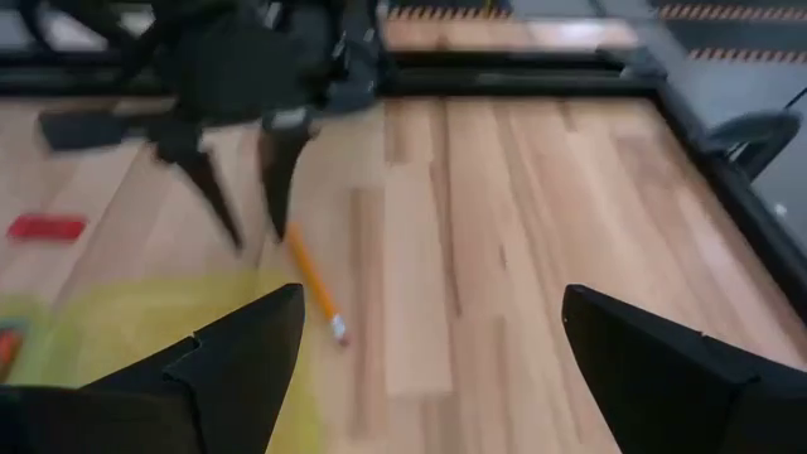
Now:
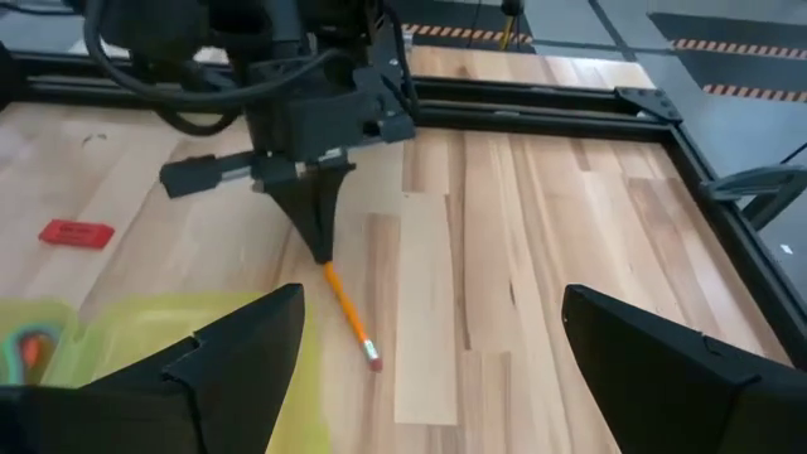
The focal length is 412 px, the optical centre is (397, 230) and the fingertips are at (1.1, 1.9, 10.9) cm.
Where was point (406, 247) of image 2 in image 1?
[390, 219]
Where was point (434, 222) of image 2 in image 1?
[418, 191]
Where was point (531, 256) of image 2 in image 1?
[521, 219]
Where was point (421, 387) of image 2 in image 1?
[413, 357]
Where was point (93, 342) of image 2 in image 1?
[66, 333]
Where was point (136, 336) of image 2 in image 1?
[113, 324]
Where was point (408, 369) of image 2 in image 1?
[399, 341]
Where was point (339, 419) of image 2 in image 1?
[329, 397]
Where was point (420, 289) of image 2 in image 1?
[407, 260]
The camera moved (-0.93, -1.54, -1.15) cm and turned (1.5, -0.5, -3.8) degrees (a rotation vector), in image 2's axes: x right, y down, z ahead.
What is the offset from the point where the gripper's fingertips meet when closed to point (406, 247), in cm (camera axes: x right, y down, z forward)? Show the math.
In image 1: (390, 219)
Lens distortion: small
With the camera's turn undone = (390, 219) rotated by (-1.5, 0.5, 3.8) degrees = (394, 229)
Parallax in y = 229 - 247 = -18 px
Pixels from centre = 229 - 230 = -1 px
Depth = (focal length * move down - pixels from centre * move ahead) / parallax = (412 * (-1.54) - (-1) * (-1.15)) / (-18) = (-634.48 - 1.15) / (-18) = -635.63 / (-18) = 35.3 cm
Right of the camera = (x - centre x) * depth / focal length = (406 - 397) * 35.3 / 412 = 0.8 cm
Down from the camera = (y - centre y) * depth / focal length = (247 - 230) * 35.3 / 412 = 1.5 cm
From the fingertips = (right, down, depth) - fingertips = (0.8, 1.5, 35.3) - (1.1, 1.9, 10.9) = (-0.3, -0.4, 24.4) cm
Between the fingers? no
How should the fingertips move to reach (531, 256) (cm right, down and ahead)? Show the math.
In image 1: (521, 219)
Lens distortion: small
With the camera's turn undone = (521, 219) rotated by (-1.5, 0.5, 3.8) degrees = (525, 238)
Parallax in y = 238 - 256 = -18 px
Pixels from centre = 238 - 230 = 8 px
Depth = (focal length * move down - pixels from centre * move ahead) / parallax = (412 * (-1.54) - 8 * (-1.15)) / (-18) = (-634.48 - (-9.2)) / (-18) = -625.28 / (-18) = 34.7 cm
Right of the camera = (x - centre x) * depth / focal length = (531 - 397) * 34.7 / 412 = 11.3 cm
Down from the camera = (y - centre y) * depth / focal length = (256 - 230) * 34.7 / 412 = 2.2 cm
From the fingertips = (right, down, depth) - fingertips = (11.3, 2.2, 34.7) - (1.1, 1.9, 10.9) = (10.2, 0.3, 23.8) cm
Between the fingers? no
